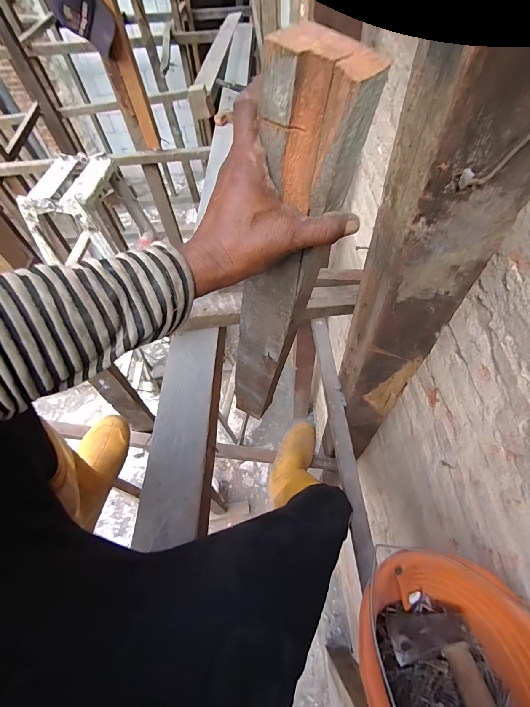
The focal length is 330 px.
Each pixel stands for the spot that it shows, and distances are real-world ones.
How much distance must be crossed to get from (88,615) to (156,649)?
3.16 inches

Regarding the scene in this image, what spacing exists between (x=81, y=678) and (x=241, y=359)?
1.271 ft

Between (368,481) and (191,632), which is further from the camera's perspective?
(368,481)

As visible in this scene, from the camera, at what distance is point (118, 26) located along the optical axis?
3.392ft

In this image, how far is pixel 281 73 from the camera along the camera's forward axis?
0.207 m

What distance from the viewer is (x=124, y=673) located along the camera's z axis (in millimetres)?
324

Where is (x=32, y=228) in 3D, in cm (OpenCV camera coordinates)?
(-73.4, -39.3, 104.9)

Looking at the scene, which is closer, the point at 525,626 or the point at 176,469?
the point at 525,626

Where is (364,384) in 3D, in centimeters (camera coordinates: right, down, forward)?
(19.2, 6.0, 63.9)

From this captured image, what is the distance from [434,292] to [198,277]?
32.3 cm

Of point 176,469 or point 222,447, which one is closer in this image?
point 176,469

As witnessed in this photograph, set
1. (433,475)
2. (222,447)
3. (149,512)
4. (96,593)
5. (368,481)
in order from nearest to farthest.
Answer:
(96,593) < (149,512) < (433,475) < (222,447) < (368,481)

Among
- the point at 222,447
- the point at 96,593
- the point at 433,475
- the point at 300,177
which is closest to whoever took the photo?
the point at 300,177

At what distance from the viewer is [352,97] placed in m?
0.193

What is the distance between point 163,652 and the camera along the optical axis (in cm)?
34.3

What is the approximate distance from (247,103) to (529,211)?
1.181ft

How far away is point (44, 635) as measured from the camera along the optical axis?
0.984 ft

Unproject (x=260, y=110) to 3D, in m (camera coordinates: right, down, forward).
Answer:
(-0.003, -0.170, 0.232)

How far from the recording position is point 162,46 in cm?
213.4

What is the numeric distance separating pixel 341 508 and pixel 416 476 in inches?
12.92

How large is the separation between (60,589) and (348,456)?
0.519 metres

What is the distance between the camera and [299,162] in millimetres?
245

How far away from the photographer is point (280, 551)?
1.502 feet
